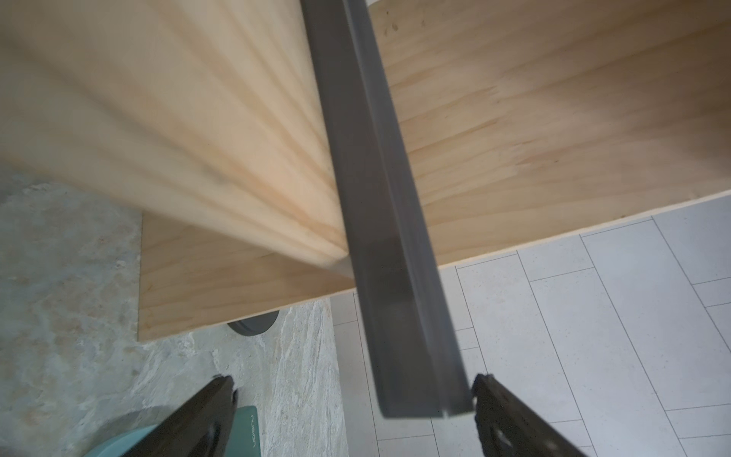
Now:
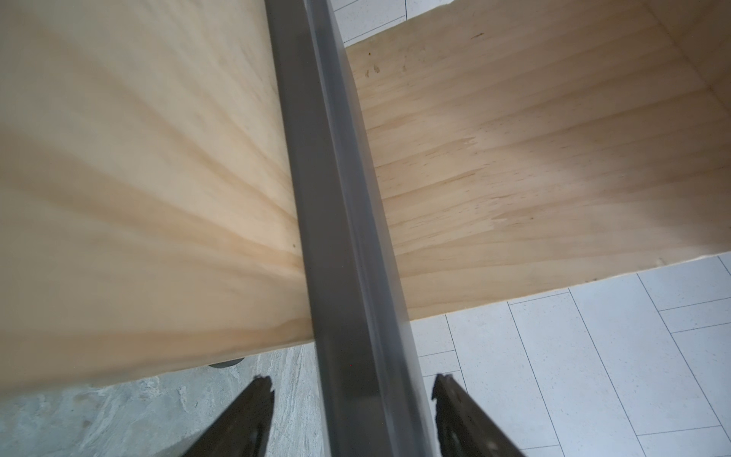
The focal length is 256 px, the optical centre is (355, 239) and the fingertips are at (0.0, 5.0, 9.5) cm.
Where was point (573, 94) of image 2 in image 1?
[600, 33]
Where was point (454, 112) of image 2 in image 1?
[475, 62]
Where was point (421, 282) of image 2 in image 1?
[443, 230]
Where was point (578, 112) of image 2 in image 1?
[606, 51]
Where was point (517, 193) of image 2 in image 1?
[542, 137]
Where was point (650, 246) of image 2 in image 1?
[682, 180]
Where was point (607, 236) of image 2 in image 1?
[636, 173]
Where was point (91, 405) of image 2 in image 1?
[138, 357]
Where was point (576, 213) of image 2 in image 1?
[603, 153]
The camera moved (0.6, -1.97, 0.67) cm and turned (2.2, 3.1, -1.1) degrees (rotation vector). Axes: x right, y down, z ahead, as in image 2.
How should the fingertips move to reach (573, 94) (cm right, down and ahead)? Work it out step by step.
Same point in image 1: (600, 33)
Lens distortion: small, but non-square pixels can throw off triangulation
Depth by eye ≈ 13.2 cm
Right of the camera ≈ 11.3 cm
Down from the camera ≈ -7.1 cm
Offset = (right, down, depth) − fingertips = (11.3, -7.1, 13.2) − (0.0, 5.0, 9.5) = (11.3, -12.1, 3.7) cm
Would closing now pinch that exact spot? no
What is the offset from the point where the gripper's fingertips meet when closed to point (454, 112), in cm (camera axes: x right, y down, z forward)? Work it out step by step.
Same point in image 1: (475, 62)
Lens distortion: small, but non-square pixels can throw off triangulation
Depth by eye ≈ 15.0 cm
Right of the camera ≈ 5.8 cm
Down from the camera ≈ -7.0 cm
Offset = (right, down, depth) − fingertips = (5.8, -7.0, 15.0) − (0.0, 5.0, 9.5) = (5.8, -12.0, 5.5) cm
Would closing now pinch that exact spot? no
